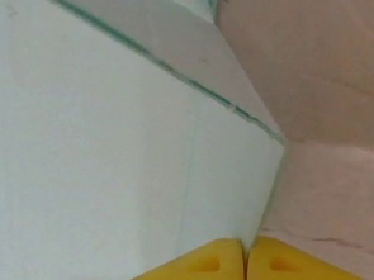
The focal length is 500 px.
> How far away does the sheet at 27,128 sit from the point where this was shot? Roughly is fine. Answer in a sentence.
It's about 138mm away.
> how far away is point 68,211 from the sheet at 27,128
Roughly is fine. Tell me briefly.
approx 27mm
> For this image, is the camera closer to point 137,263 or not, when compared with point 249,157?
nope
